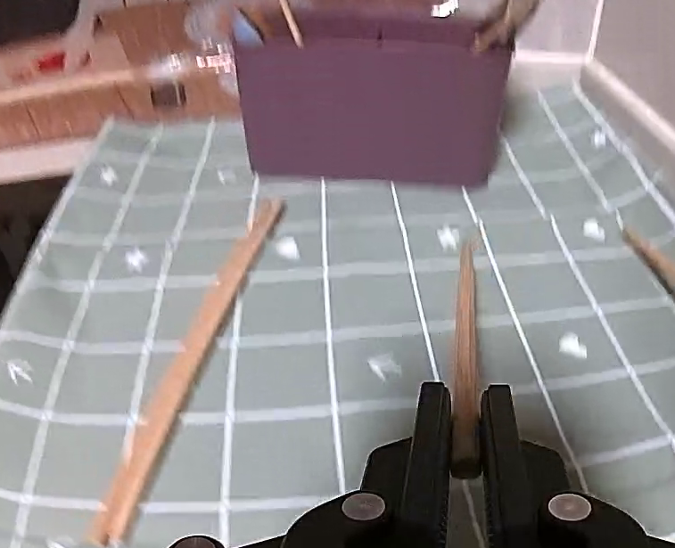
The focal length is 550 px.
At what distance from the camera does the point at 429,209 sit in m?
0.365

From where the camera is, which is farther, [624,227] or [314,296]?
[624,227]

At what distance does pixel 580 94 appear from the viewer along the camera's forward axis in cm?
44.1

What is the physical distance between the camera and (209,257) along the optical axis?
1.103ft

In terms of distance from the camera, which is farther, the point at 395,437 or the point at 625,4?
the point at 625,4

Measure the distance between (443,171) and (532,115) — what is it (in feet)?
0.446

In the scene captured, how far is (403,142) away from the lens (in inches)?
14.38

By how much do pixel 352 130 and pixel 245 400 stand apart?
0.200m

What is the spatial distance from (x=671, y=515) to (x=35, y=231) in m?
0.424

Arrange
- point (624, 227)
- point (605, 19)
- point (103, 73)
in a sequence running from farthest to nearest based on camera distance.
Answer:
point (103, 73) → point (605, 19) → point (624, 227)

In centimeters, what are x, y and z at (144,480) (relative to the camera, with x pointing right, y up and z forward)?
(-8.8, -8.9, 21.9)

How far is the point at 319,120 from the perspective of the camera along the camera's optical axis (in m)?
0.366

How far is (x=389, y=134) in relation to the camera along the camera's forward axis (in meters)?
0.363

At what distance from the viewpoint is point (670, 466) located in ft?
0.655

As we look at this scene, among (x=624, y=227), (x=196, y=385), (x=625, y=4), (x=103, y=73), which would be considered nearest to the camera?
(x=196, y=385)

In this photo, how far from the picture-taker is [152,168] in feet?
1.377

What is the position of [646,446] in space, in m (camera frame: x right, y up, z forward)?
(0.135, -0.081, 0.211)

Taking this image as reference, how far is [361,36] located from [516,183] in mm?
163

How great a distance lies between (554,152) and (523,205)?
79 mm

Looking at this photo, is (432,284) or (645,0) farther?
(645,0)

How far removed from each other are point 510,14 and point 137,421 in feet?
1.065

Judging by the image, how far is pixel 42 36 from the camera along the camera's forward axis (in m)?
0.426

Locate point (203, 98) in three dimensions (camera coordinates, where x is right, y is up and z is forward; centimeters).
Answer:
(-12.5, 15.3, 46.5)
